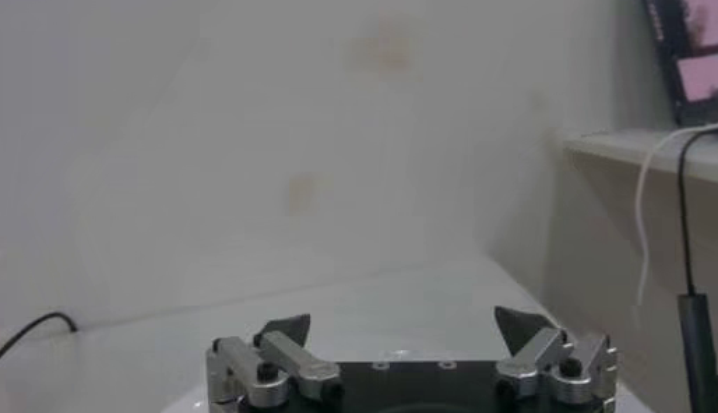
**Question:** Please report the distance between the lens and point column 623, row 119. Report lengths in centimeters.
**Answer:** 67.5 cm

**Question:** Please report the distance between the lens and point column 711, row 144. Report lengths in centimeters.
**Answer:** 45.8 cm

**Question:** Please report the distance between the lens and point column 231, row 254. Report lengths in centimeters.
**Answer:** 65.9 cm

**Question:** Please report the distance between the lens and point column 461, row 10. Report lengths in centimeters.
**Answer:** 62.5 cm

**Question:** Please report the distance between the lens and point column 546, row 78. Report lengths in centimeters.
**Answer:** 65.5 cm

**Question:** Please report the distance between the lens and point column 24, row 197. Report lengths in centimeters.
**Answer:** 61.9 cm

